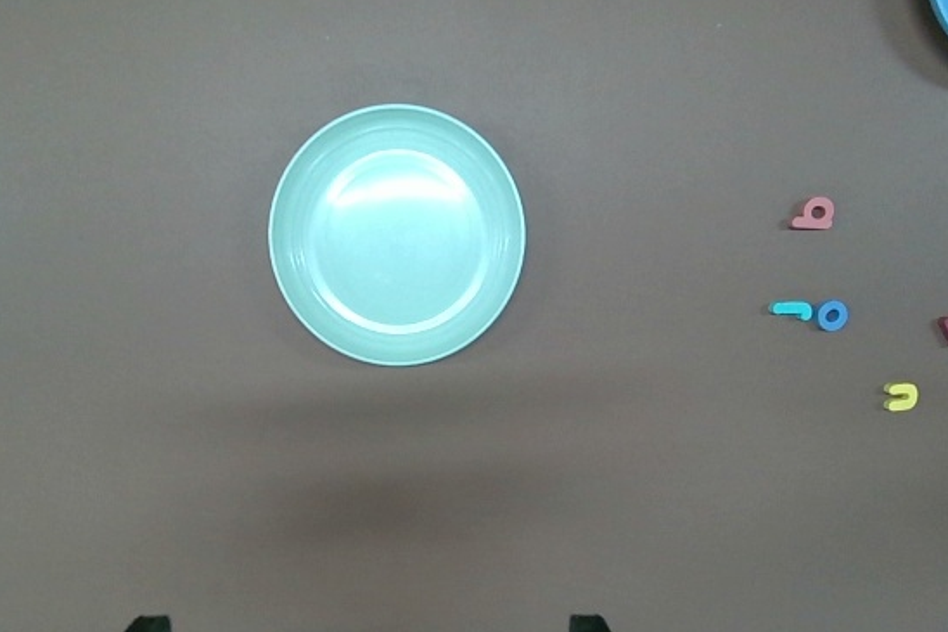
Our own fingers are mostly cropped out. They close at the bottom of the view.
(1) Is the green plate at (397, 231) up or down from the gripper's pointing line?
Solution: up
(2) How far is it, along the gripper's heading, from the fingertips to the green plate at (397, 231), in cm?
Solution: 38.2 cm
